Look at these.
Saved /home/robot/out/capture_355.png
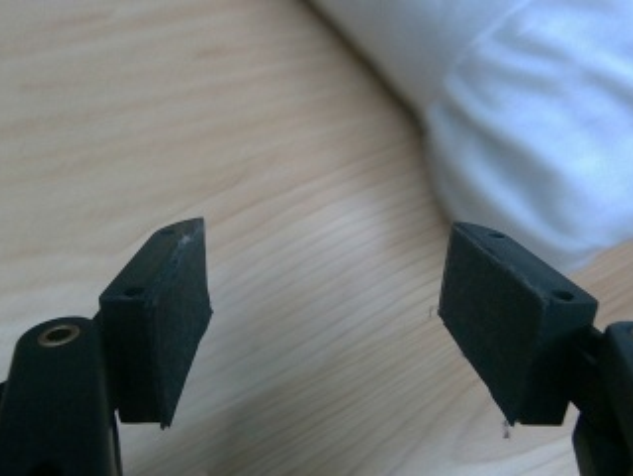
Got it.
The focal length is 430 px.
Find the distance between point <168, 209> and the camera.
About 7.5 inches.
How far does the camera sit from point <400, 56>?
8.7 inches or so.
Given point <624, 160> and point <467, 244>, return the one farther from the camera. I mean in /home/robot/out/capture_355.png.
Point <624, 160> is deeper.
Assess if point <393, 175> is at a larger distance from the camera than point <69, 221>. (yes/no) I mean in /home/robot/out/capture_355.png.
Yes
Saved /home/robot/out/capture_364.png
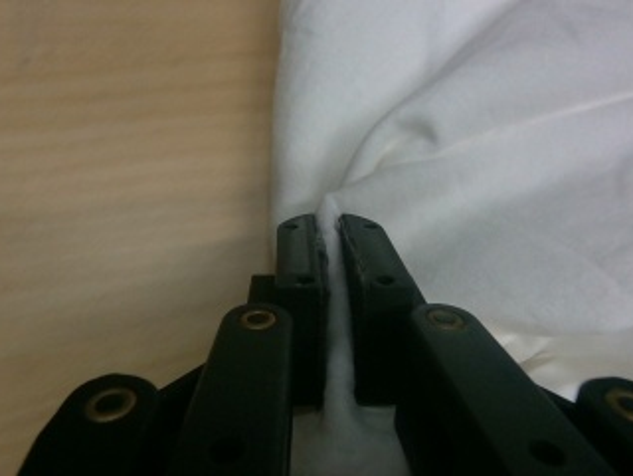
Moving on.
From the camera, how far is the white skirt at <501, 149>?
Roughly 6.7 inches.
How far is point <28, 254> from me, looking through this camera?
4.8 inches or so.
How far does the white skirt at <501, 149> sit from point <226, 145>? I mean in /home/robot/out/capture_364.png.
4.1 inches
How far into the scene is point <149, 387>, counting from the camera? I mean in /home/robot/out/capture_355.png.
Point <149, 387> sits about 2.9 inches away.
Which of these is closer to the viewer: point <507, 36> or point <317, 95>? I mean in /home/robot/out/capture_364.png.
It's point <317, 95>.
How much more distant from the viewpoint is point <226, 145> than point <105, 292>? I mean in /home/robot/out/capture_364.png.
Something like 1.0 inches.
